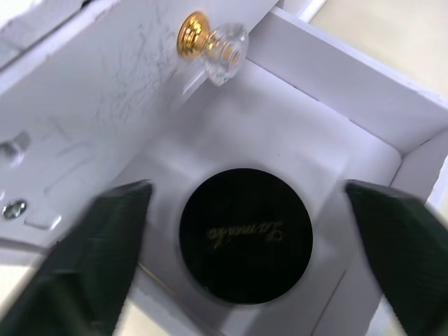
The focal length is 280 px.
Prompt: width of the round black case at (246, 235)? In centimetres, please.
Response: 5.1 centimetres.

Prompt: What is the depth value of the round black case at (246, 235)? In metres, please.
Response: 0.106 metres.

